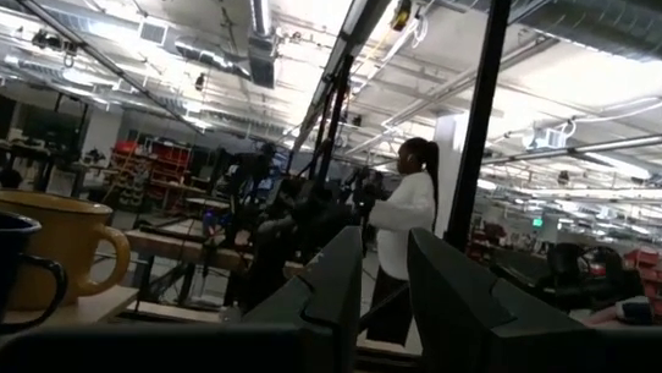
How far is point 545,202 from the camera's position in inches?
214.14

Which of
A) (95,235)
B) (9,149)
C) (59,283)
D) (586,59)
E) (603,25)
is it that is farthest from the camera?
(9,149)

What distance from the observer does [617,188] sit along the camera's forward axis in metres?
5.266

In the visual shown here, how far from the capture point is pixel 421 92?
495.4 cm

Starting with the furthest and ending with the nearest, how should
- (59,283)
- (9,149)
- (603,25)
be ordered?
1. (9,149)
2. (603,25)
3. (59,283)

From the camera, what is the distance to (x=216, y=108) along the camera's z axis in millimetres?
5744

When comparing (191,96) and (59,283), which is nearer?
(59,283)

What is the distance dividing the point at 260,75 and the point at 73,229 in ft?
16.703

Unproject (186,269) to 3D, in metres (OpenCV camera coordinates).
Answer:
(-0.773, 0.445, 2.179)

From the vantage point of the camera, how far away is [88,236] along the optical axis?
0.399 meters

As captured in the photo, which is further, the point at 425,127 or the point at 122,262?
the point at 425,127

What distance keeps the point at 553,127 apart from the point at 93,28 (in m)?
5.802

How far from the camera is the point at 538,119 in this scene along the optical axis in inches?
190.13

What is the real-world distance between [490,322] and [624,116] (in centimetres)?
524.4

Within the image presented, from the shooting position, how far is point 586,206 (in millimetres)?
5358

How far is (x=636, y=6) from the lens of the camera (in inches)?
88.46

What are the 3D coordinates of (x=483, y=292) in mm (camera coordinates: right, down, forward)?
(27, 19, 68)

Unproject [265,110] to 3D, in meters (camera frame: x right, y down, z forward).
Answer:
(-0.935, -1.099, 5.781)

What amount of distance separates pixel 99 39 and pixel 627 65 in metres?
5.829

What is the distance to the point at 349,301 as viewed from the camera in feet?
0.226

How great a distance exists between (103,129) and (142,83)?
2.701 ft

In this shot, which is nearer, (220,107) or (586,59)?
(586,59)

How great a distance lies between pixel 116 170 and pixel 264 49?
2.777m
